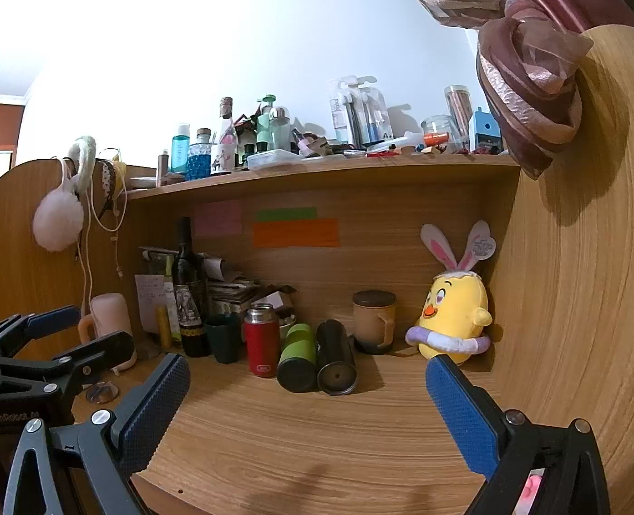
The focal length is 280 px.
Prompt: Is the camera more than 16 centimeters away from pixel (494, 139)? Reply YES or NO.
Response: YES

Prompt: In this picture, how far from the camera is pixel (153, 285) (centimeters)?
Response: 57.9 centimeters

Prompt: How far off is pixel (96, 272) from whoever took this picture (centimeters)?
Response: 46.7 centimeters

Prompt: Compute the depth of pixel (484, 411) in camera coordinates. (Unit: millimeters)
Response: 66 millimeters

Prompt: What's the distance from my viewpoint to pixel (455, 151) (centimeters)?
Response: 37.2 centimeters

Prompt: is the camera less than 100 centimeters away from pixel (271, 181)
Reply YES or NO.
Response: YES

